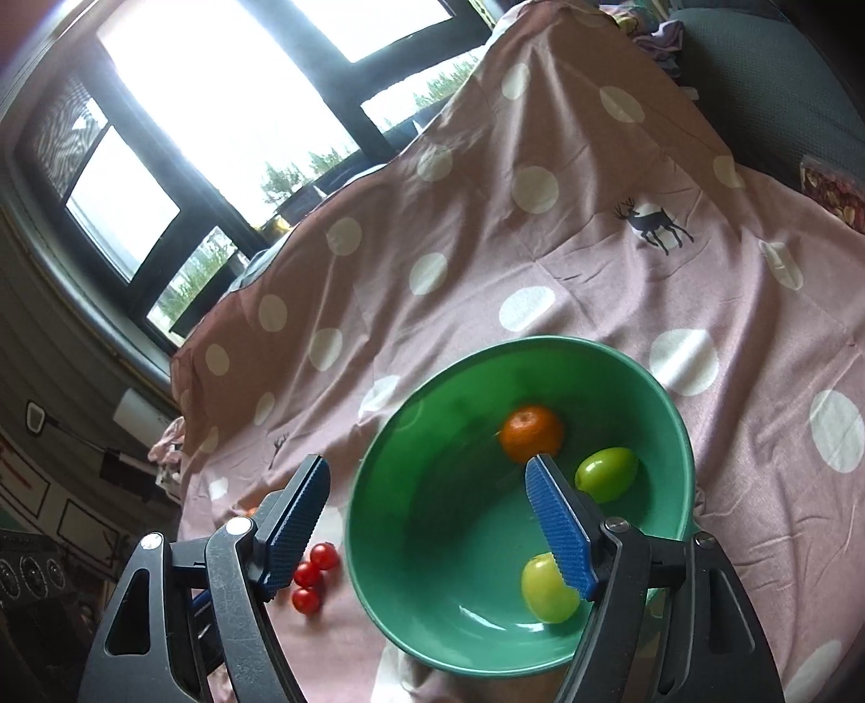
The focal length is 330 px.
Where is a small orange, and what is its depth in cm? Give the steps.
Location: (533, 430)
Edges: (499, 442), (563, 424)
Size in pixels = sqrt((563 - 499)^2 + (442 - 424)^2) = 66 px
Actual size ≈ 4.7 cm
Distance = focal length * actual size / size in pixels = 330 * 4.7 / 66 = 23.5 cm
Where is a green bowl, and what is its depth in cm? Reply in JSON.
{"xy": [443, 530], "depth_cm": 23.7}
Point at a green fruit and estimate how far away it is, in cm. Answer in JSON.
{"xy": [551, 601], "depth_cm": 14.6}
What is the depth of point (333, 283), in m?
0.532
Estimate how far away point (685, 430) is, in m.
0.120
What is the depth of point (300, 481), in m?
0.095
